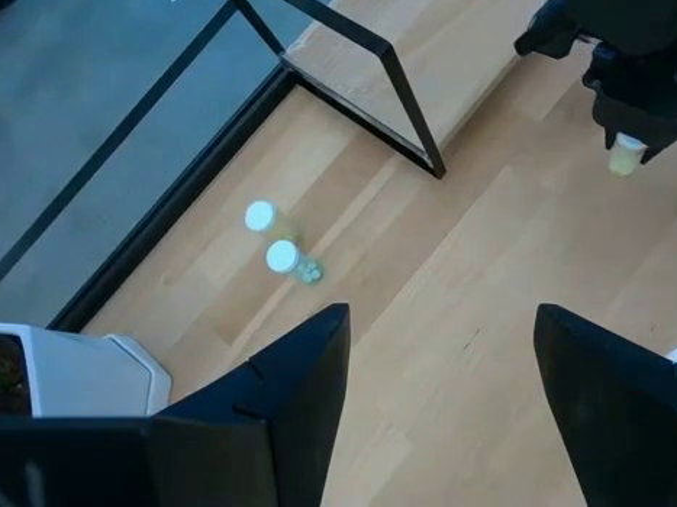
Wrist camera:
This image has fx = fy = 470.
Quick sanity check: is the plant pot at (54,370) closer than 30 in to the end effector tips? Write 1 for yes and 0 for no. 1
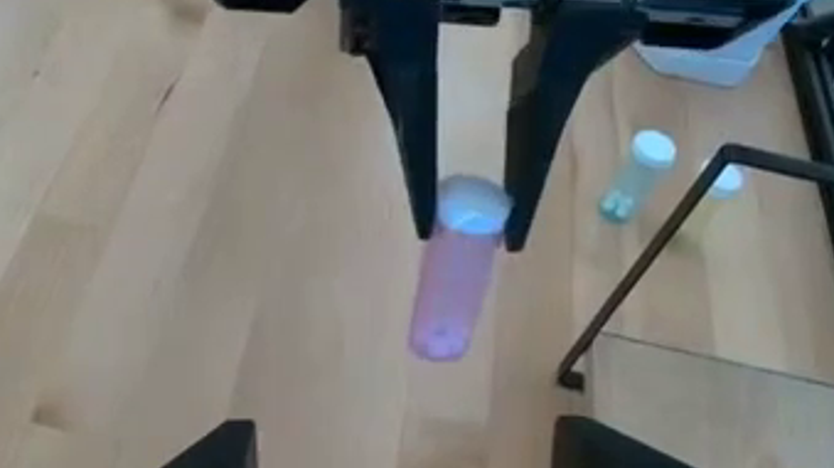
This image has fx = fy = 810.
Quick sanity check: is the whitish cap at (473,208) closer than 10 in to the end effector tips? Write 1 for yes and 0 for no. 1
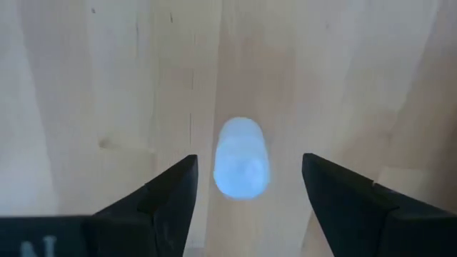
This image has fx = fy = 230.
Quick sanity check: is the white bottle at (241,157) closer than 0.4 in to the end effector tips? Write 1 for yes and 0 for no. 0
